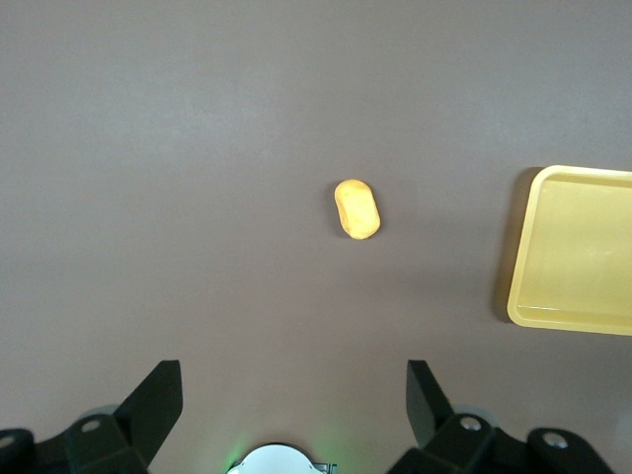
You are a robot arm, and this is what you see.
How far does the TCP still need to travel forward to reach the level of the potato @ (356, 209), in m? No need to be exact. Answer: 0.40 m.
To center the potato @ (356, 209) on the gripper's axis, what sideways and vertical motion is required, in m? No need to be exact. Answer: Move 0.06 m right and 0.07 m up.
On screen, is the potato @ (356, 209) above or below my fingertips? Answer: In the image, the potato @ (356, 209) is above the fingertips.
